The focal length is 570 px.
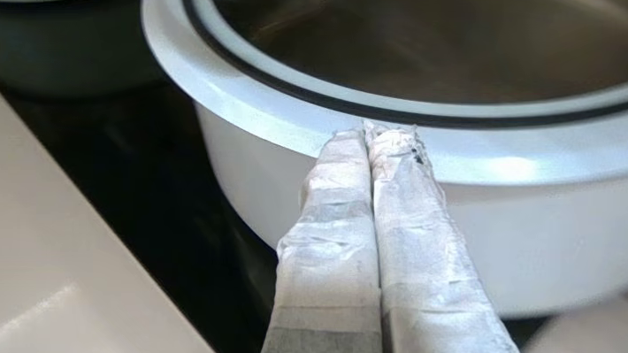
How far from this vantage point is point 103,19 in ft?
1.739

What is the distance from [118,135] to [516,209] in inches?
11.55

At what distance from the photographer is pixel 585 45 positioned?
15.26 inches

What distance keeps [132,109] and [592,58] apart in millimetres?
329

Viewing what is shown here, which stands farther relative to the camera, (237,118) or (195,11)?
(195,11)

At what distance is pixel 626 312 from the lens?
26.9 cm

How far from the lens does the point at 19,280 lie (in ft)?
1.068

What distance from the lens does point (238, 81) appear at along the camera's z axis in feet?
0.792

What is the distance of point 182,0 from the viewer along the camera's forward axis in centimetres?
29.5

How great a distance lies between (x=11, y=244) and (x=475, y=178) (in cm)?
28.6

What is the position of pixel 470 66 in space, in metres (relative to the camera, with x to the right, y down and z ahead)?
(0.108, -0.076, 0.390)

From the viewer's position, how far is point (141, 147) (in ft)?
1.292

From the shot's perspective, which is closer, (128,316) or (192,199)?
(128,316)

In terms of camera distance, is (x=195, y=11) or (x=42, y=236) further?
(x=42, y=236)

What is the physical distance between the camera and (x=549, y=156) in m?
0.195

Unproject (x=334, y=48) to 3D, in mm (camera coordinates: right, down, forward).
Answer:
(15, -95, 418)

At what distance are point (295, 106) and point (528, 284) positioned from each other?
0.409ft
